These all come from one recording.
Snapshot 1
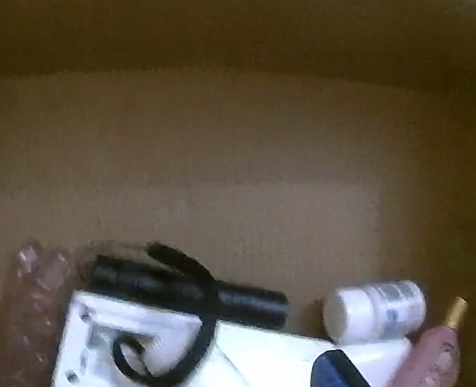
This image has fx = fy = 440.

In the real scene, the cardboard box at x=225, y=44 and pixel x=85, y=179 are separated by 83 millimetres, point to point.
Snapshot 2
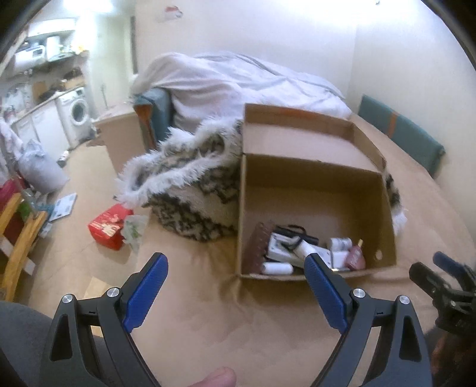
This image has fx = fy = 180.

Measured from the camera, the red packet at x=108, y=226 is 776 millimetres away.
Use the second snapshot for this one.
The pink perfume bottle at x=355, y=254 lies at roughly 279 millimetres from the camera.
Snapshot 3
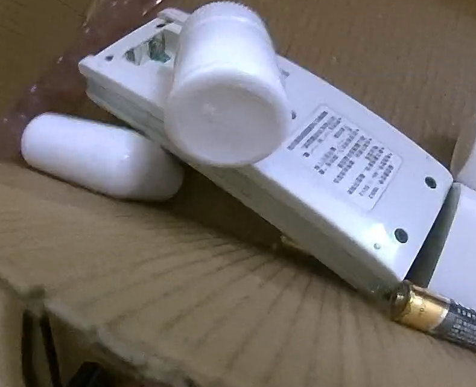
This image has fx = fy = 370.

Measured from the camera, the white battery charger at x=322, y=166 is 96 millimetres away.
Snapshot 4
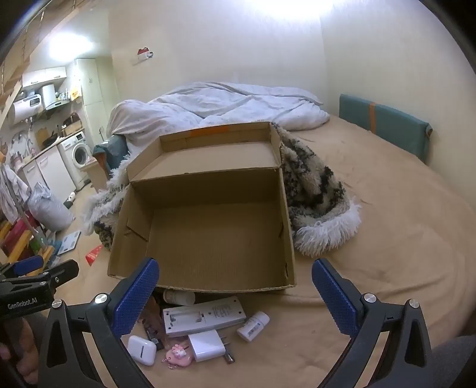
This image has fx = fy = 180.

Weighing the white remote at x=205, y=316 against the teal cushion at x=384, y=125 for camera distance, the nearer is the white remote.
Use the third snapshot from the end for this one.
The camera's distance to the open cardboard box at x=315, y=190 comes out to 367 millimetres.
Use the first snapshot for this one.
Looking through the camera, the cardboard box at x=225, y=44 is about 172 millimetres away.
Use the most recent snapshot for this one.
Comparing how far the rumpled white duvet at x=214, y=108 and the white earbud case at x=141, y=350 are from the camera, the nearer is the white earbud case.
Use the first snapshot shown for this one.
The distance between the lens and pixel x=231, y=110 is 202 millimetres.
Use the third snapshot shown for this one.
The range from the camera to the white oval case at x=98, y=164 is 105 millimetres.
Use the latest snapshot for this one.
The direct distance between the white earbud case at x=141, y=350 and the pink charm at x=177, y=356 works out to 56 millimetres.
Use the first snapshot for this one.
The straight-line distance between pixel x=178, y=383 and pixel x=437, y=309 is 164 millimetres.
